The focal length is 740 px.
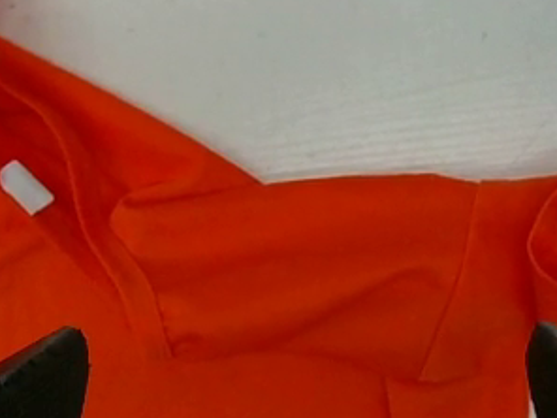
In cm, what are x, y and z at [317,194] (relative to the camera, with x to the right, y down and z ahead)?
(1.9, -0.7, 36.2)

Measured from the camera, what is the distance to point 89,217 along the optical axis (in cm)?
36.5

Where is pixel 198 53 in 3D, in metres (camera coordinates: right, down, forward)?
(-0.041, -0.079, 0.386)

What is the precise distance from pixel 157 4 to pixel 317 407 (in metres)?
0.222

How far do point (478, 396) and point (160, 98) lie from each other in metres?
0.220

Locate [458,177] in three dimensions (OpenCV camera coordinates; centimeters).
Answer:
(9.0, -1.5, 36.6)

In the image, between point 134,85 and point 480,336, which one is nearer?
point 480,336

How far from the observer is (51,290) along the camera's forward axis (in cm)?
38.9

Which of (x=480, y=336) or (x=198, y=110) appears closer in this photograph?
(x=480, y=336)

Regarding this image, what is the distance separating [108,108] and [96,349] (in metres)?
0.124

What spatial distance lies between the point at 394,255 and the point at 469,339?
0.054 m

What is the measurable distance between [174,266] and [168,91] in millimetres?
93

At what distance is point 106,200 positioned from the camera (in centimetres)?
37.4

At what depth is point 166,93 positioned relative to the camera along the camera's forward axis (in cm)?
38.7

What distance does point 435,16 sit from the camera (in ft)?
1.218

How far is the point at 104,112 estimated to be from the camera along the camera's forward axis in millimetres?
385

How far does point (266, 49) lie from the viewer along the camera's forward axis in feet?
1.251

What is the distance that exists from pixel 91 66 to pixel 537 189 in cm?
23.3

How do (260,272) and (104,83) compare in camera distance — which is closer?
(260,272)

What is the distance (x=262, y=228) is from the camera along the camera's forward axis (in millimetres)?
358

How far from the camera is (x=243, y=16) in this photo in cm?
38.3
